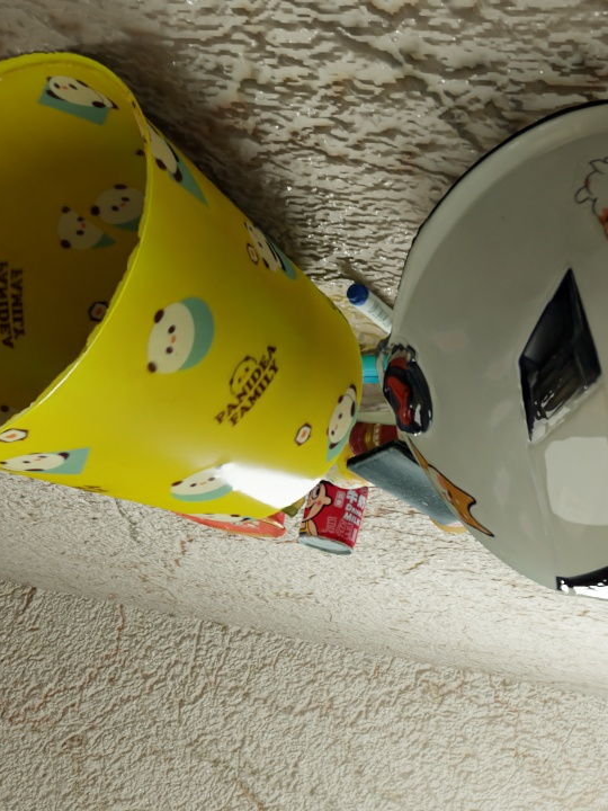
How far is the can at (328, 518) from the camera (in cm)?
117.5
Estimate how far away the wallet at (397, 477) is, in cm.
93.1
